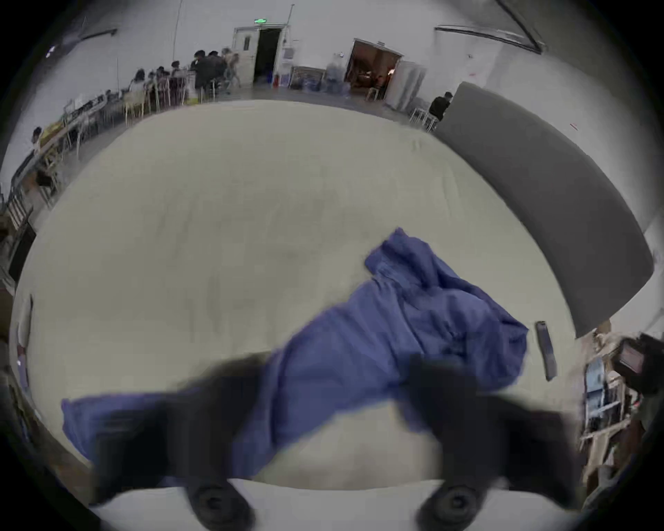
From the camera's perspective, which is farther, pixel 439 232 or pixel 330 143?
pixel 330 143

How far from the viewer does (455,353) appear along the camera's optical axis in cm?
21.0

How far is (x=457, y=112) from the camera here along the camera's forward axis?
2.779 feet

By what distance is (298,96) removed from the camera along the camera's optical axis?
333.7 cm

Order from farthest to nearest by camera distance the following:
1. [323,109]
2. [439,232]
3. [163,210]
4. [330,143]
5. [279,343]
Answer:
[323,109]
[330,143]
[439,232]
[163,210]
[279,343]

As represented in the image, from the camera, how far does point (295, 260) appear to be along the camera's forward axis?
25.7 cm

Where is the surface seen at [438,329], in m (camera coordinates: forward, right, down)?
(0.221, 0.136, 0.082)

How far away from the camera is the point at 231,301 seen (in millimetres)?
206

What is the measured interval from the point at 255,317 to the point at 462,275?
1.124 ft

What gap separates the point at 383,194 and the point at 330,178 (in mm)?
117

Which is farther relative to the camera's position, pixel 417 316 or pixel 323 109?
pixel 323 109

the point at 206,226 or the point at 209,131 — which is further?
the point at 209,131

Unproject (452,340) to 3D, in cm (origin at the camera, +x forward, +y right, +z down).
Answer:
(21.7, 15.8, 9.8)

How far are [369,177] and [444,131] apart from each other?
1.144 metres

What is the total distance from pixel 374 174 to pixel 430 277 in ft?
1.007

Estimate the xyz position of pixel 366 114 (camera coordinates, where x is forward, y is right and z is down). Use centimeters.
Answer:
(91.0, 19.5, -88.3)

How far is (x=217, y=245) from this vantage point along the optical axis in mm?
243

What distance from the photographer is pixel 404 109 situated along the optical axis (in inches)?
179.78

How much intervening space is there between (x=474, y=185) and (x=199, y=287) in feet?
3.089

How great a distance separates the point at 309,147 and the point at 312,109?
52.9 centimetres

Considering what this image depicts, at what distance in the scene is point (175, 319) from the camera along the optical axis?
0.175 meters

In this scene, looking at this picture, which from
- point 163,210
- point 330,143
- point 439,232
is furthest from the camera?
point 330,143

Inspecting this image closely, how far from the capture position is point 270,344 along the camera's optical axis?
191 mm
